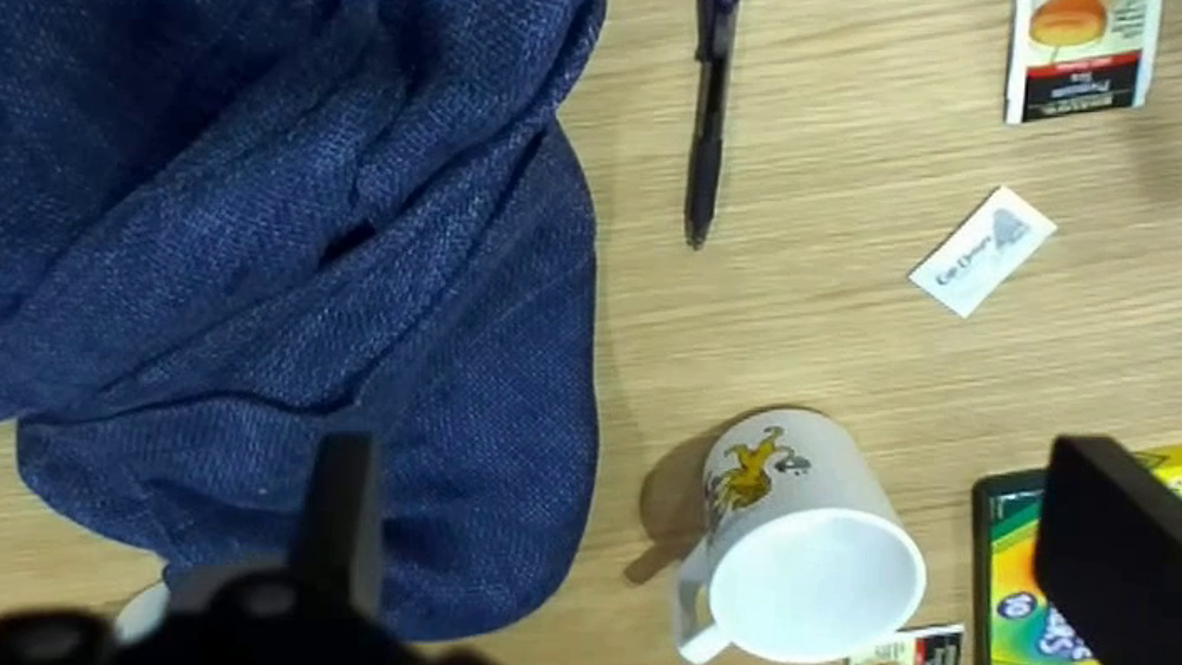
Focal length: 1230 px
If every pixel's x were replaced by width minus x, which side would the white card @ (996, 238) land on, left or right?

left

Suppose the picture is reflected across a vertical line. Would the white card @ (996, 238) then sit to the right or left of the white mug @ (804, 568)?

left

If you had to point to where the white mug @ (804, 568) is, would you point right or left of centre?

right

